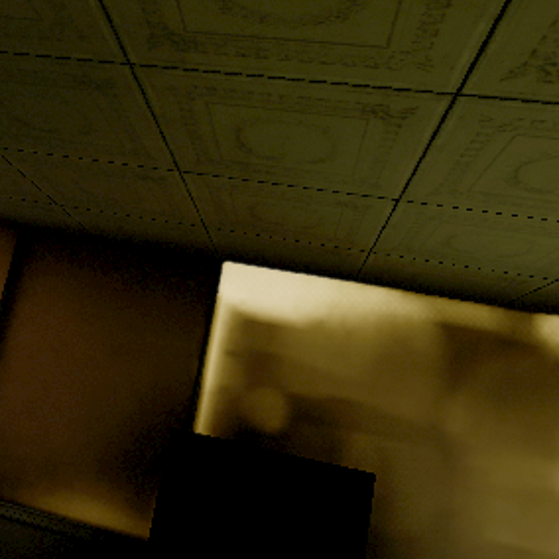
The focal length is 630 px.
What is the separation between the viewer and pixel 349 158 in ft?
8.25

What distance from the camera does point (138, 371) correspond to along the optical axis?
474 cm

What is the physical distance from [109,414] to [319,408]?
1556 millimetres

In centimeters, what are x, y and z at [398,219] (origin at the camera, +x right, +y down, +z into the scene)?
(54, -30, 319)

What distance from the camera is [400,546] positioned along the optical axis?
4537 mm

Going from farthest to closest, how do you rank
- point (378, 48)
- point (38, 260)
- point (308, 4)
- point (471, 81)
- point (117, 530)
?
point (38, 260) → point (117, 530) → point (471, 81) → point (378, 48) → point (308, 4)

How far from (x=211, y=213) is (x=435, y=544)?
269 cm

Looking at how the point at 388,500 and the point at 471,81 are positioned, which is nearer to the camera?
the point at 471,81

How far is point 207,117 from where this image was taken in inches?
90.4

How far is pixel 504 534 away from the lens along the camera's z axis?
179 inches

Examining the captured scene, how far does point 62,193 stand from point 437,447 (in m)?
3.05

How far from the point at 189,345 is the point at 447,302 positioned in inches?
74.4

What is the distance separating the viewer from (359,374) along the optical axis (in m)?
4.74

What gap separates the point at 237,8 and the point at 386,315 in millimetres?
3452

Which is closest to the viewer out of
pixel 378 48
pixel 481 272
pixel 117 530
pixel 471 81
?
pixel 378 48

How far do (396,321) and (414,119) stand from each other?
9.31 feet

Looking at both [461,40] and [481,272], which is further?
[481,272]

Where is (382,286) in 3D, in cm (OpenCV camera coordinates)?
(71, 3, 482)

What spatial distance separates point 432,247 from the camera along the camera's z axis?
358 cm

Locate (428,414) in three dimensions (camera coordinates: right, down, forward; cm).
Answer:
(97, 91, 469)

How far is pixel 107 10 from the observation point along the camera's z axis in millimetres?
1674

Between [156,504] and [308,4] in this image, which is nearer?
[308,4]

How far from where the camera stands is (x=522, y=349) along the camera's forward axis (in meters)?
4.78
